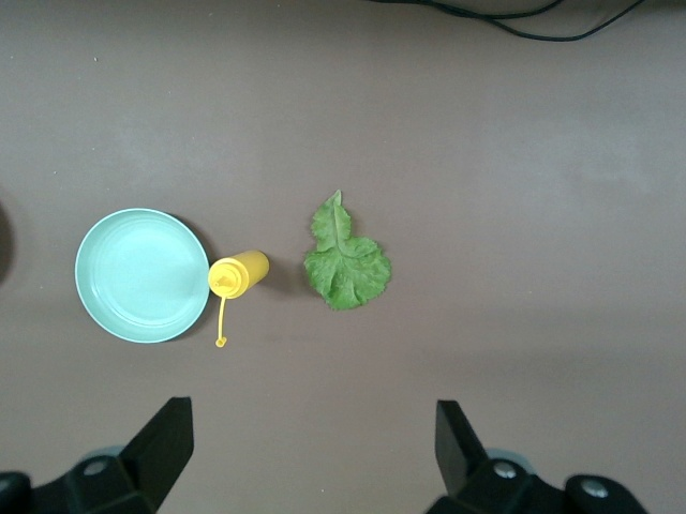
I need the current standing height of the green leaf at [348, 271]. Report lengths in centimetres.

2.1 cm

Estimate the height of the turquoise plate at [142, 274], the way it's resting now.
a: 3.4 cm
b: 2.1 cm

b

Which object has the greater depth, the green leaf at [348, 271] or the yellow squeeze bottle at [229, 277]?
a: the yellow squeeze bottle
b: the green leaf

b

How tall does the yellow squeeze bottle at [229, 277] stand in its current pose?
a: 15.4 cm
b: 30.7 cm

a

